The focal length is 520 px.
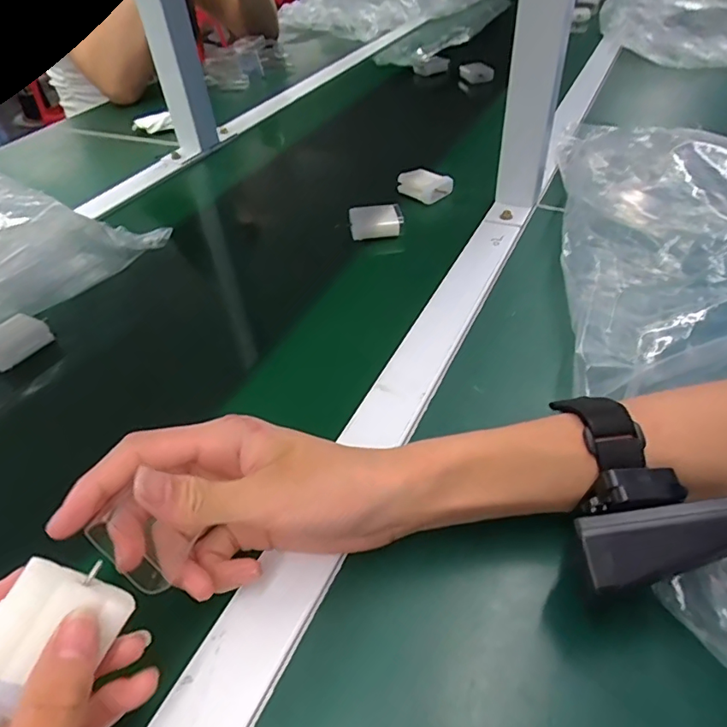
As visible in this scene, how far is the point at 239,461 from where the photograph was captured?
9.64 inches

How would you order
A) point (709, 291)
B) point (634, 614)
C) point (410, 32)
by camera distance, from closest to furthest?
point (634, 614) < point (709, 291) < point (410, 32)

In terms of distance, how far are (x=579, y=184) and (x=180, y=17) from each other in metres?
0.495

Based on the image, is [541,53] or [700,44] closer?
[541,53]

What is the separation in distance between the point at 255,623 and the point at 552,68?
0.479 m

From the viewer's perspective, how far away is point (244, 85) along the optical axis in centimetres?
92.3

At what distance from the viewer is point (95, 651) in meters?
0.191

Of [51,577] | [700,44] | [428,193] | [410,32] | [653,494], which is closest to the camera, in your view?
[51,577]

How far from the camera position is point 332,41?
1.309m

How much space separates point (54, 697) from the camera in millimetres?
174

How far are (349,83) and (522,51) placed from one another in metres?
0.841

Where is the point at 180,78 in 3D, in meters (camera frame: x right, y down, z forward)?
(-0.225, -0.351, 0.643)

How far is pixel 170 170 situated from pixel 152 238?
0.669 feet

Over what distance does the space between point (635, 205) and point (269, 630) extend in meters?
0.505

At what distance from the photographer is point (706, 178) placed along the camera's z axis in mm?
402

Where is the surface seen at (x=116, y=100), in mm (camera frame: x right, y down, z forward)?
(-419, -447, 889)

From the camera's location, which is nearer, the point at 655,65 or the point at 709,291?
the point at 709,291

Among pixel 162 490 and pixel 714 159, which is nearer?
pixel 162 490

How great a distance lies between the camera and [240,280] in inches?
33.69

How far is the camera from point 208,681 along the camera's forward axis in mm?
242

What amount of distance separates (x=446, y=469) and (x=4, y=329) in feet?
1.244

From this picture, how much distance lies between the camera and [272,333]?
3.021 feet

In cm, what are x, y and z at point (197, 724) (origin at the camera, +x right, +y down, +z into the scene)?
(-7.3, 15.7, 23.0)
